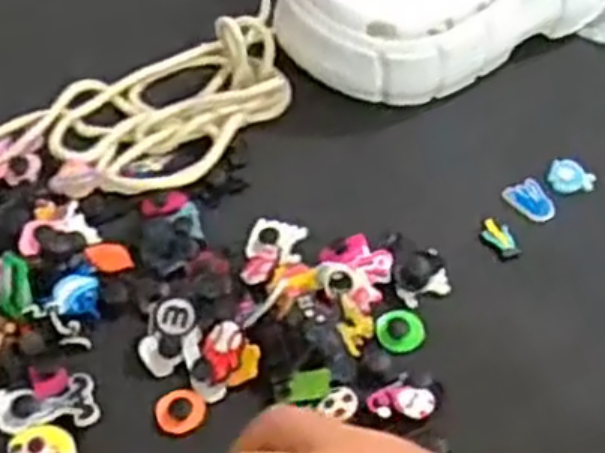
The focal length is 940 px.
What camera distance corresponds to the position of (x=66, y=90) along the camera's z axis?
0.58 metres

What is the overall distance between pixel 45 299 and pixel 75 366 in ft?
0.13

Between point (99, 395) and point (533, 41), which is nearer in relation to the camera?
point (99, 395)

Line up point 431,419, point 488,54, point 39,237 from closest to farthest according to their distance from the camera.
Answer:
point 431,419 < point 39,237 < point 488,54

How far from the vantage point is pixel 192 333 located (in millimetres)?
472

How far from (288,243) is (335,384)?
3.60 inches

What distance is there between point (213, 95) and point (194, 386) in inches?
7.83

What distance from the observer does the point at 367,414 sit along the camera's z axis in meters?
0.44

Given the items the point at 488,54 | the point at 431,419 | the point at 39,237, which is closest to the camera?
the point at 431,419

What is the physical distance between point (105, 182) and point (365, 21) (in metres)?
0.17

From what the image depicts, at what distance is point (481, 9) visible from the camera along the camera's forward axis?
568 mm

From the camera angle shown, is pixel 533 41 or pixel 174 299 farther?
pixel 533 41

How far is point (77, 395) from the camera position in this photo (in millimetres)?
457

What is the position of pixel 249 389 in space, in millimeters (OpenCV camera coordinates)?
(-25, 79, 459)

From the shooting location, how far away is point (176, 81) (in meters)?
0.60

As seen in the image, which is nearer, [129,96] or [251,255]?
[251,255]

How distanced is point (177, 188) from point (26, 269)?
9.9 centimetres

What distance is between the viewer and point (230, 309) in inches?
18.91

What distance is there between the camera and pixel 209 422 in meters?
0.45

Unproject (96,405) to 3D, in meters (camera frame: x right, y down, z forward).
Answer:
(-0.096, 0.084, 0.451)

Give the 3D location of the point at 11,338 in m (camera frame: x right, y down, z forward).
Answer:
(-0.141, 0.054, 0.474)

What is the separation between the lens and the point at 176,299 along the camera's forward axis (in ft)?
1.53

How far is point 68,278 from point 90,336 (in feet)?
0.11
